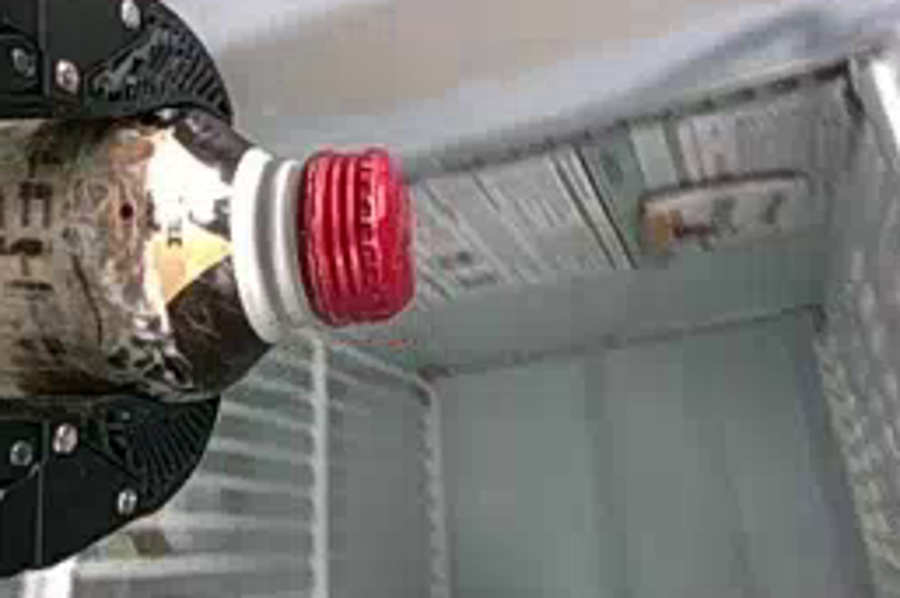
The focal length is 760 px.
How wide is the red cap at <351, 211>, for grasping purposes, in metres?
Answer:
I'd estimate 0.019 m.
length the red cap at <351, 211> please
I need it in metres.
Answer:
Roughly 0.030 m.
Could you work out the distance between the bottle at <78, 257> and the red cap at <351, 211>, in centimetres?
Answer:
About 4.8 cm, straight-line.
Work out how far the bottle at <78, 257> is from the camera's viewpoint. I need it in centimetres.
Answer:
13.1 cm.
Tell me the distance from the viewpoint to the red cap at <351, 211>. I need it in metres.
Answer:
About 0.133 m.
